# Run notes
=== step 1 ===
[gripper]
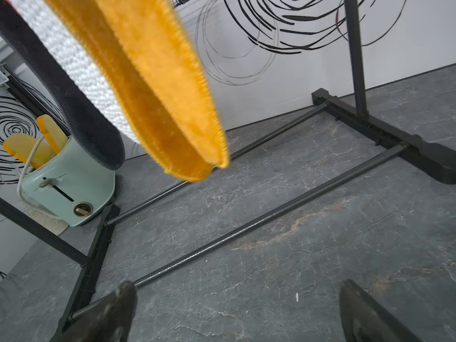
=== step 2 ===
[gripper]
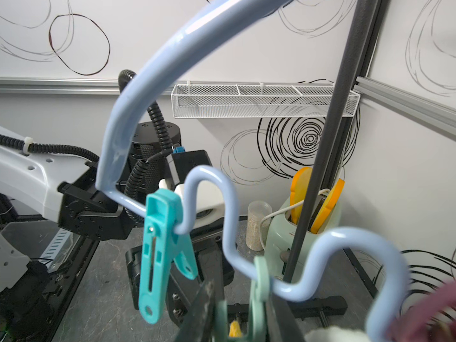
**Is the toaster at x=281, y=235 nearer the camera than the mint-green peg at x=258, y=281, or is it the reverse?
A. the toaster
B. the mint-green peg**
B

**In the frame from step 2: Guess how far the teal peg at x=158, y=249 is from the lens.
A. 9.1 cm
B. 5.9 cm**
A

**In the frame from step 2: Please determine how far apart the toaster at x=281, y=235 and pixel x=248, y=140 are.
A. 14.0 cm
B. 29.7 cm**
B

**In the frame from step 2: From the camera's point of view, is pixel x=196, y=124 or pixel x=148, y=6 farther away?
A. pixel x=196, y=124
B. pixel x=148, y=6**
A

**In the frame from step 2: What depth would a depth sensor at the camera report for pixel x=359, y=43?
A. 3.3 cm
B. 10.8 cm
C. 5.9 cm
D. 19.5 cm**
D

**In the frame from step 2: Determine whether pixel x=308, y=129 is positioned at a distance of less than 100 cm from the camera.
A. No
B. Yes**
B

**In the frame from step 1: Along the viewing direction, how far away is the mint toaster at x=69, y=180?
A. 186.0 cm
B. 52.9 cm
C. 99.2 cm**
B

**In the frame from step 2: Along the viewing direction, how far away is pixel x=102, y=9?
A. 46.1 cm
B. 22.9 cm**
A

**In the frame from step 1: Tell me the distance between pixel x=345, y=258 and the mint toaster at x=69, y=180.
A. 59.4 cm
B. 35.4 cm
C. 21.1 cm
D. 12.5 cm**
A

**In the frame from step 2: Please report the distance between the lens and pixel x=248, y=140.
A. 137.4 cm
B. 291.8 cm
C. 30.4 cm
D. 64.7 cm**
D

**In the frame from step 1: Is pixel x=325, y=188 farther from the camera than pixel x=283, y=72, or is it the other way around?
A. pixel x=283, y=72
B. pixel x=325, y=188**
A

